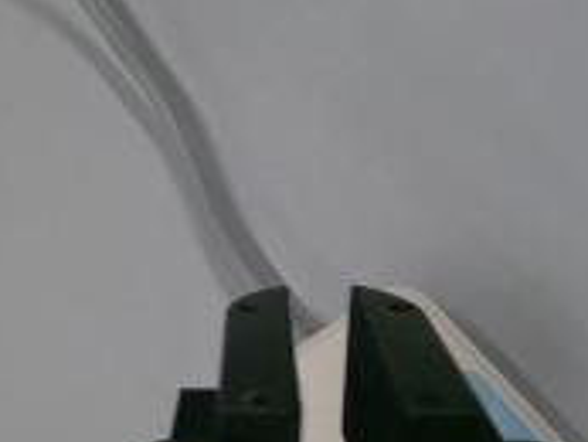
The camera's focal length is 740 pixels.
the surface at <310, 52> range from camera (cm):
30.3
closest to lens, the surface at <314, 402> or the surface at <127, 399>:
surface at <314, 402>
the surface at <202, 79> range from camera (cm):
30.6
the surface at <310, 52> → the surface at <202, 79> length (cm):
4.5
larger camera distance the surface at <56, 351> or the surface at <147, 154>:
surface at <147, 154>
the surface at <314, 402> distance from the surface at <56, 351> (cm):
10.4
